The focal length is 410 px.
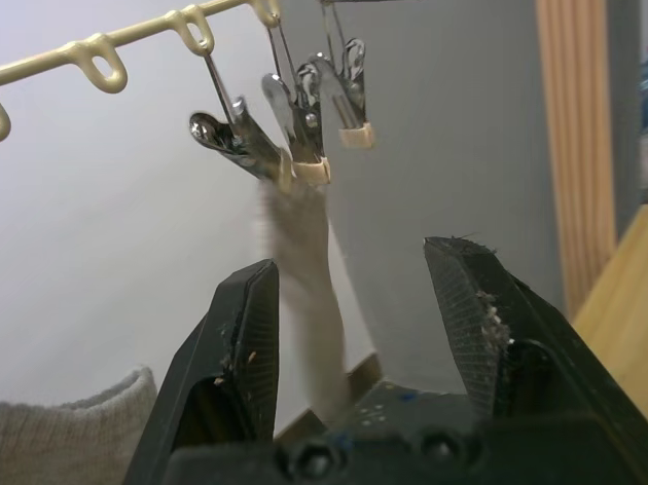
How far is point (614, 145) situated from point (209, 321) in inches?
15.20

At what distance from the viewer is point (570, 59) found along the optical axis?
31.3 centimetres

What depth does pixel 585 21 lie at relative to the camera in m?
0.30

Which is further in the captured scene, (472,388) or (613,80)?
(613,80)

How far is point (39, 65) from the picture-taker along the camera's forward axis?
14.9 cm

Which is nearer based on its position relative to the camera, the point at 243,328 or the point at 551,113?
the point at 243,328

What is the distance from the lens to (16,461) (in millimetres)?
130

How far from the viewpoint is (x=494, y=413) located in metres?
0.07

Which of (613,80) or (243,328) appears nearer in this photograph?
(243,328)

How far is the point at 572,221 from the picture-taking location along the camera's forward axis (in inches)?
14.79

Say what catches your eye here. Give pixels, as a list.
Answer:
- blurred grey sock (300,302)

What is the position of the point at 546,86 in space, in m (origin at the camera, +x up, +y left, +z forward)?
(0.130, -0.187, 0.336)

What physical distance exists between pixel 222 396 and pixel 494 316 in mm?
47

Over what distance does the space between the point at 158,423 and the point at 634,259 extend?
41.9 centimetres

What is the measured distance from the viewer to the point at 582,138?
13.26 inches

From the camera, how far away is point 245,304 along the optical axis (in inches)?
3.07

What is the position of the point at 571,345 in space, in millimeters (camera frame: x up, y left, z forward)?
(-17, -40, 64)

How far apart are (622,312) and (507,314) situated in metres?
0.31
